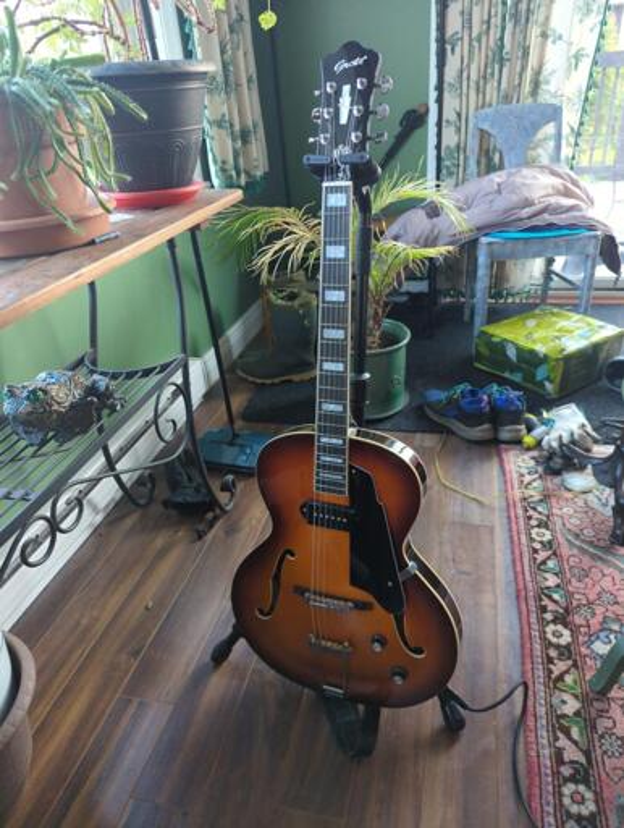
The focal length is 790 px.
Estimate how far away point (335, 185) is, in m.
1.204
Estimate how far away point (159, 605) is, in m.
1.631
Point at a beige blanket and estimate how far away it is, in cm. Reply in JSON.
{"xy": [510, 209], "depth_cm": 238.5}
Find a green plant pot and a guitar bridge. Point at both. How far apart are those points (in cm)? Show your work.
Green plant pot: at (388, 372), depth ≈ 218.3 cm
Guitar bridge: at (330, 600), depth ≈ 128.8 cm
Offset across the image ≈ 45.8 cm
Depth offset = 218.3 − 128.8 = 89.5 cm
Straight-line distance = √(offset across the image² + depth offset²) = √(45.8² + 89.5²) = 100.5 cm
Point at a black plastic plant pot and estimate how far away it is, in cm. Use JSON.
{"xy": [164, 125], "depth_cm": 142.7}
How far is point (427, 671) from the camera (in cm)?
126.4
